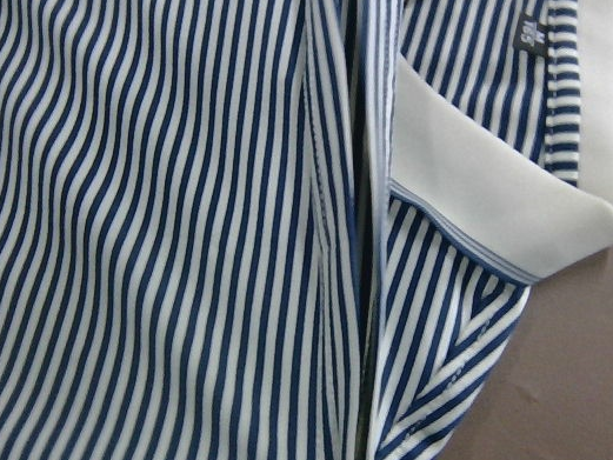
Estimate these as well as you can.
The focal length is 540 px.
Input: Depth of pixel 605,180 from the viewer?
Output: ~18.5 cm.
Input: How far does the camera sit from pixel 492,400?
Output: ~17.8 cm.
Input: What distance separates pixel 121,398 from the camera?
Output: ~18.9 cm.
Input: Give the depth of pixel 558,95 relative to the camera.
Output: ~19.5 cm.
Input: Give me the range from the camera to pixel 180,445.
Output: ~18.3 cm.
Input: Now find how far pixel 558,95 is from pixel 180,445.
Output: ~18.0 cm.
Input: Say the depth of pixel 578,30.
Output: ~20.1 cm.
